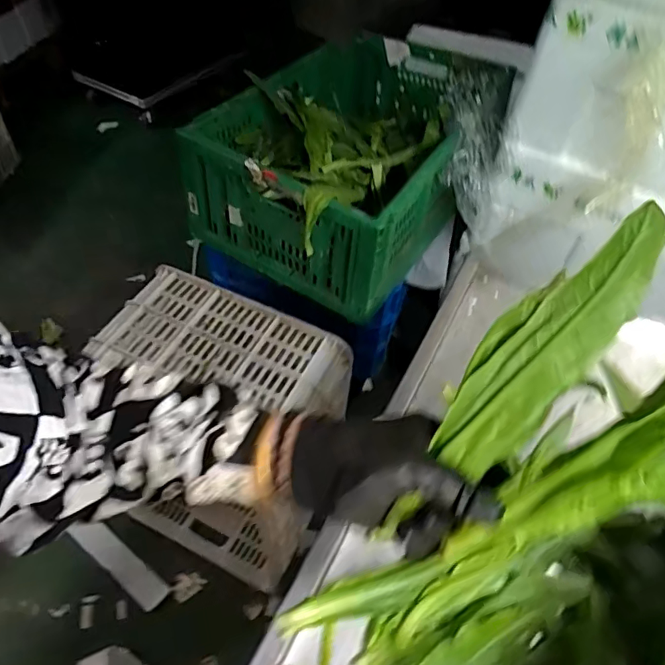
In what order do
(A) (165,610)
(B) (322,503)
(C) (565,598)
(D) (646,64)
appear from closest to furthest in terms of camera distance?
(B) (322,503) → (C) (565,598) → (D) (646,64) → (A) (165,610)

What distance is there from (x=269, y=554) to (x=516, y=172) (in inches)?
38.45

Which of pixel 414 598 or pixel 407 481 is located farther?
pixel 414 598

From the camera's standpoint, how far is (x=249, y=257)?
3.258ft

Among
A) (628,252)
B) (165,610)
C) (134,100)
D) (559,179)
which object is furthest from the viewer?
(134,100)

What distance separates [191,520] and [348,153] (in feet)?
2.963

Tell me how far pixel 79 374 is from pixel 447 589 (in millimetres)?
341

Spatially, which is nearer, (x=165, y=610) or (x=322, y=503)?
(x=322, y=503)

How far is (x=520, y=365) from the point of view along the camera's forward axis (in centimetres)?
32.1

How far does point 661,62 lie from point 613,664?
2.184ft

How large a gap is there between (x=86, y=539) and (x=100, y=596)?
0.127m

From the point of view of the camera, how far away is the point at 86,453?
1.123 feet

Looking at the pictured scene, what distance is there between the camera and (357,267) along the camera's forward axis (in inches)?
32.71

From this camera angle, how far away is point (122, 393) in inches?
14.21

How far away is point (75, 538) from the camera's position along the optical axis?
1190mm

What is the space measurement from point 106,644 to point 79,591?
0.146 meters

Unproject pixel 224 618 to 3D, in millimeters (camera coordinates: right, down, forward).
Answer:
(-238, 633, 1172)

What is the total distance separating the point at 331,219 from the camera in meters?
0.806

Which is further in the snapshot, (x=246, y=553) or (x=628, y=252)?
(x=246, y=553)

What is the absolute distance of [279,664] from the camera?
1.391 feet

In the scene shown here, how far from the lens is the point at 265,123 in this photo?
1006 millimetres

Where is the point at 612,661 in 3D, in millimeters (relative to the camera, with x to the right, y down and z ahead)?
(220, 259, 416)

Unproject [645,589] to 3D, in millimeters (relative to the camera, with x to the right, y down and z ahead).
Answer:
(284, 233, 481)
